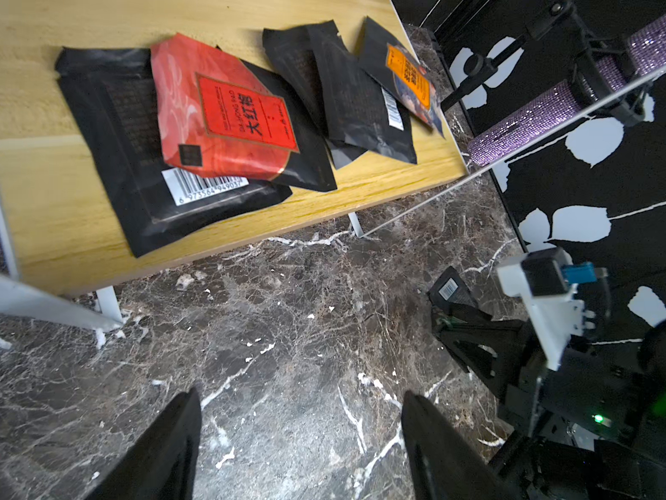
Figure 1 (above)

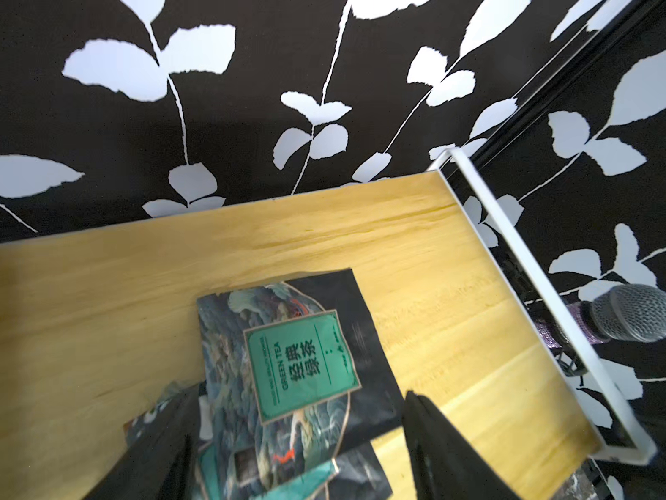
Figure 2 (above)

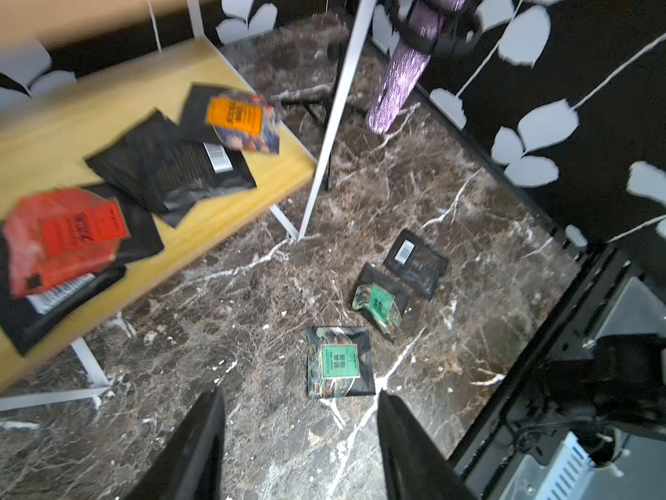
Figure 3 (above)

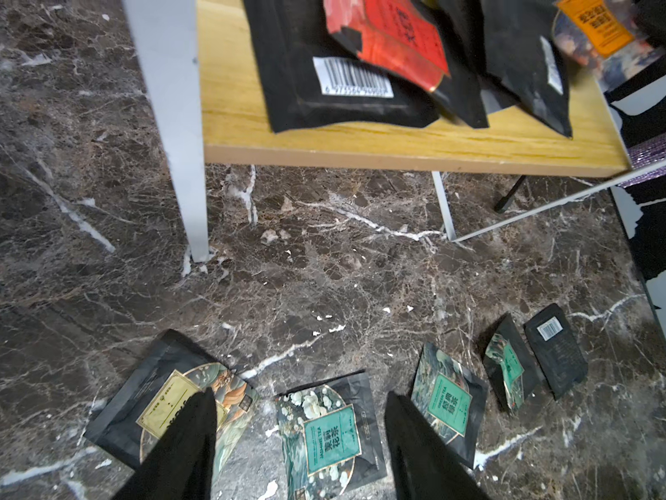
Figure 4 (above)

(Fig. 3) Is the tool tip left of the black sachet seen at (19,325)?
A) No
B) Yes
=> A
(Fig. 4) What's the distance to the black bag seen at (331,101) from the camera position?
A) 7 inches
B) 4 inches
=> B
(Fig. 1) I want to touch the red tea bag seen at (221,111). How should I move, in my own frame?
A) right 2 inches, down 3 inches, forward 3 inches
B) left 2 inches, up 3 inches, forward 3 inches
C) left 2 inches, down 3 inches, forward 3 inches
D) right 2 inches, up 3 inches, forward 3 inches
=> B
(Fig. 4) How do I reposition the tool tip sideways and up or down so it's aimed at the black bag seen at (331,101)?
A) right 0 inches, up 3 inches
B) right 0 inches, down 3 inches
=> A
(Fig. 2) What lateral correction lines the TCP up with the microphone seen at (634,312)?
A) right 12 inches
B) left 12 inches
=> A
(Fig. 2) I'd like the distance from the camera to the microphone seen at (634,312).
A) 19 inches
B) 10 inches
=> B
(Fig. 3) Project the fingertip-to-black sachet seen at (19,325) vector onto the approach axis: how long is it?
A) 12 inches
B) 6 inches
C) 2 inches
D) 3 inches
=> D
